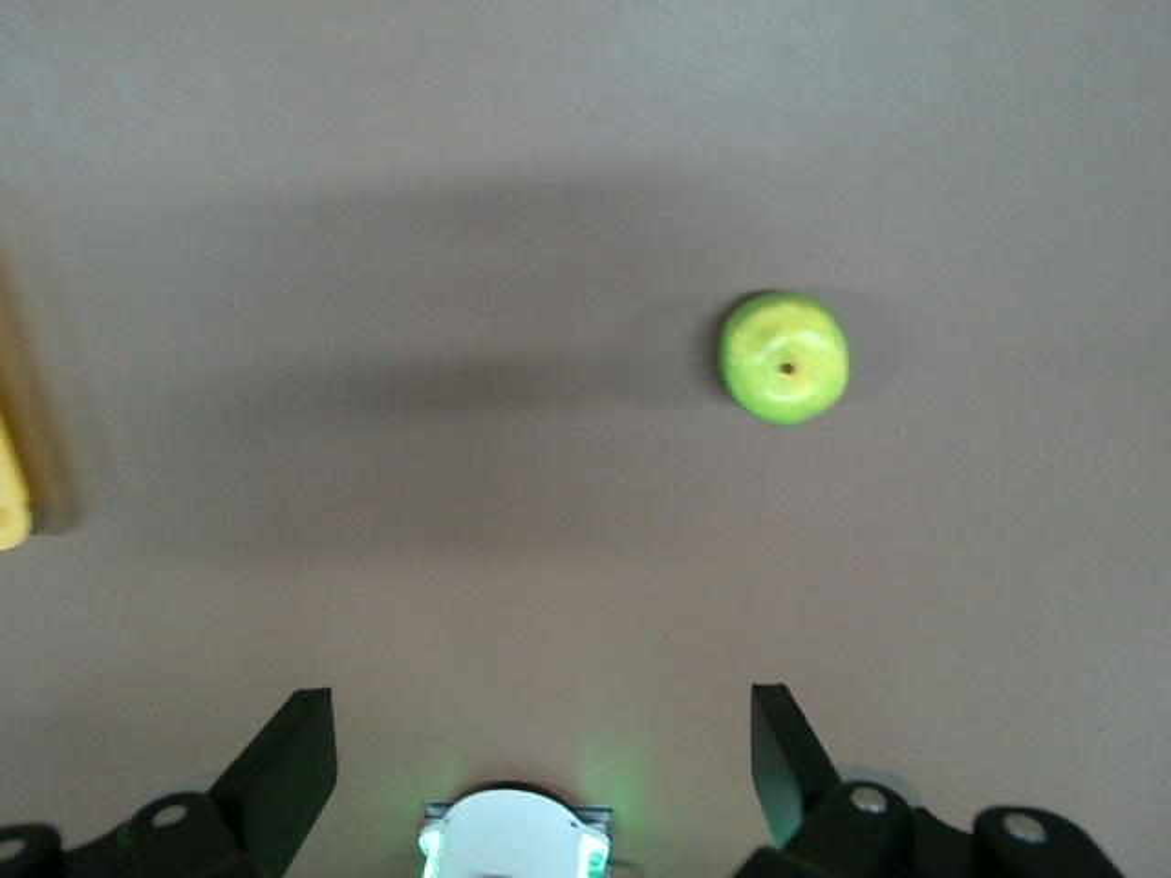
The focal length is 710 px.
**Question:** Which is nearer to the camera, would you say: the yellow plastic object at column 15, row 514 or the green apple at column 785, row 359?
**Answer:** The green apple.

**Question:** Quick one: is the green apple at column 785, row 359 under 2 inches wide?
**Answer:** No.

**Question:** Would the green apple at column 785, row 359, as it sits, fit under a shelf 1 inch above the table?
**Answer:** No.

